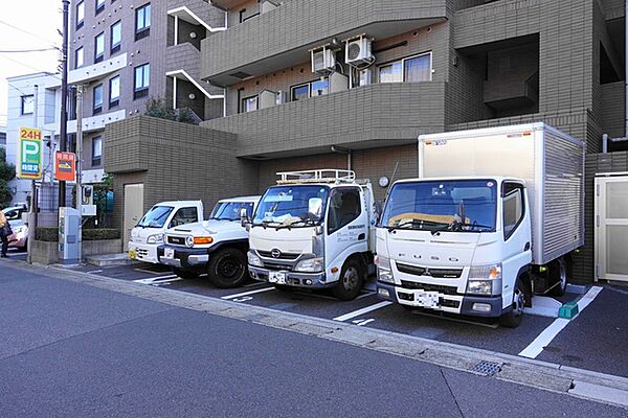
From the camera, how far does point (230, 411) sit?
153 inches

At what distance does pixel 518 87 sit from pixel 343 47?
207 inches

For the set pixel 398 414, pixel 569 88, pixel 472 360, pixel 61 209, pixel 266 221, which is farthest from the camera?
pixel 61 209

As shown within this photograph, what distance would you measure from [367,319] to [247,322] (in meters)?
1.84

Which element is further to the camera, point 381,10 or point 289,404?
point 381,10

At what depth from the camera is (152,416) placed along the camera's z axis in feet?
12.4

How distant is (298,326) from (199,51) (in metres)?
17.1

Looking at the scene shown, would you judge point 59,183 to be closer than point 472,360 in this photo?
No

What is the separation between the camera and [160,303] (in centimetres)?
812

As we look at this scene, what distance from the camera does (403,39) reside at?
1334 centimetres

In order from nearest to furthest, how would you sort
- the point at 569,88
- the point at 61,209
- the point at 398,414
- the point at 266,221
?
1. the point at 398,414
2. the point at 266,221
3. the point at 569,88
4. the point at 61,209

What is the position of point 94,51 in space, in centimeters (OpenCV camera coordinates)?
(-1290, -927, 2712)

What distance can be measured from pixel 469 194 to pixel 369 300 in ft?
9.78

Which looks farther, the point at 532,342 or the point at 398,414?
the point at 532,342

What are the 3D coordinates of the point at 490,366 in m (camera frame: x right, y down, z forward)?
(1.93, 1.73, 5.05)

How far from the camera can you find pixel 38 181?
49.8ft

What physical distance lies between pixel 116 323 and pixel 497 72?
40.1ft

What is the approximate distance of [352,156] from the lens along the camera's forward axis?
47.3ft

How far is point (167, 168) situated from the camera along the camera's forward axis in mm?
14594

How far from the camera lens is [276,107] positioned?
1507 cm

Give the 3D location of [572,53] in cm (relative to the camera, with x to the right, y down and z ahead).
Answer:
(602, -362, 1075)

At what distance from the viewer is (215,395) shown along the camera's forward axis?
4195mm

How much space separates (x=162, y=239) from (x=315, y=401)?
7.80 metres
